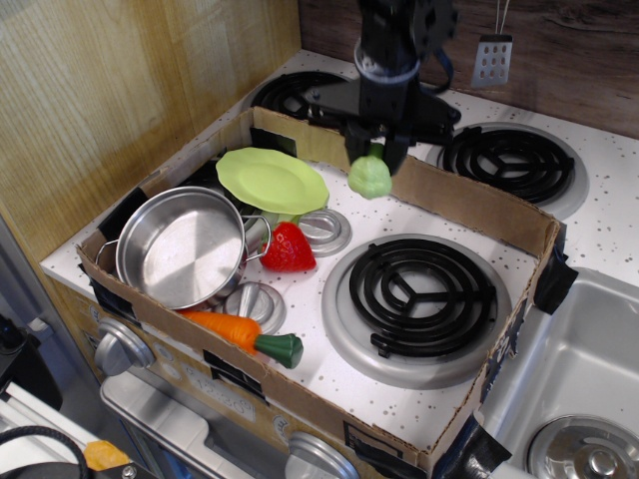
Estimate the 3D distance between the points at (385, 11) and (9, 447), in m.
0.27
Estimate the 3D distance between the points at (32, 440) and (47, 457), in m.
0.01
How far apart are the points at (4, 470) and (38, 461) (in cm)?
1.4
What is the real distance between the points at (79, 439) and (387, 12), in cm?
25.1
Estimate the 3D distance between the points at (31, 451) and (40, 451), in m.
0.004
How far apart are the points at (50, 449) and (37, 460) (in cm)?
0.6
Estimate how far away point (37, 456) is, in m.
0.26
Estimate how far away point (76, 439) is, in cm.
26.6
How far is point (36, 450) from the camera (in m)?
0.26
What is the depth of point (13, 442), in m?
0.27
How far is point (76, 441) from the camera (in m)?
0.27
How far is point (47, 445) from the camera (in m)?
0.27
